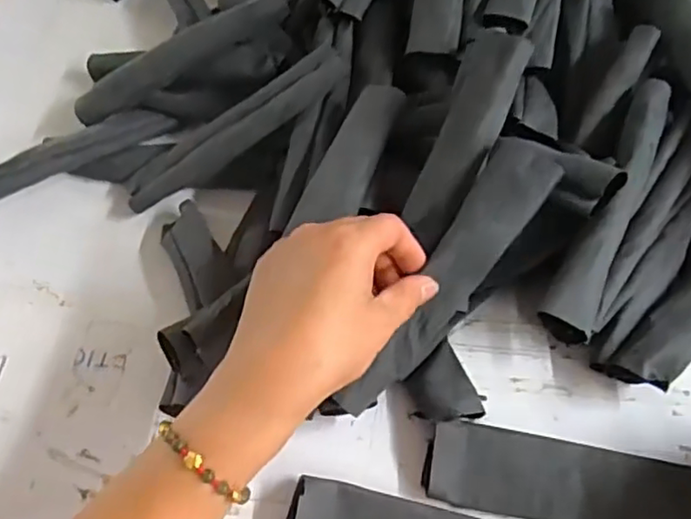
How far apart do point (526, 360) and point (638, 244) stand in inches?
3.99

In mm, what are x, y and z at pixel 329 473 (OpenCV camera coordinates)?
(-9, 126, 370)

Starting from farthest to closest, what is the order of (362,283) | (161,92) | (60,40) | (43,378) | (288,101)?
(60,40)
(161,92)
(288,101)
(43,378)
(362,283)

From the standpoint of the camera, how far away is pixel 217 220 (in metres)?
0.473

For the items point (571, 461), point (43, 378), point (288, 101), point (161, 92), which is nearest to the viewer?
point (571, 461)

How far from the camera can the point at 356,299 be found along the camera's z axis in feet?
0.989

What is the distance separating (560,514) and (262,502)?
167 millimetres

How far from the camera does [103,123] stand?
49.2cm

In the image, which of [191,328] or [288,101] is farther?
[288,101]

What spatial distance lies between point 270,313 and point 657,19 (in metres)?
0.335

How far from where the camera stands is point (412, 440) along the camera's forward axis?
0.382m

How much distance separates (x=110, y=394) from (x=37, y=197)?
18.2cm

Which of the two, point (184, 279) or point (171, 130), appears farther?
point (171, 130)

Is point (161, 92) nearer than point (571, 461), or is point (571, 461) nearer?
point (571, 461)

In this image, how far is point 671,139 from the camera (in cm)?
39.9

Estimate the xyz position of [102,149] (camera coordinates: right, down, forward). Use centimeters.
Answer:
(-18.7, -8.5, 48.4)

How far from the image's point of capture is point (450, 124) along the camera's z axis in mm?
381

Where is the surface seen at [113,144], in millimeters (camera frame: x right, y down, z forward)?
(-181, -89, 491)

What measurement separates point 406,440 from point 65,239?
288 millimetres

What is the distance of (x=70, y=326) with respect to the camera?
0.427m

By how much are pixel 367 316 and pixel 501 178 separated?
118 mm

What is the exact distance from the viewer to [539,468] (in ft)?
1.180

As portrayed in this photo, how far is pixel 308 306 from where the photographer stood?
29.6 centimetres
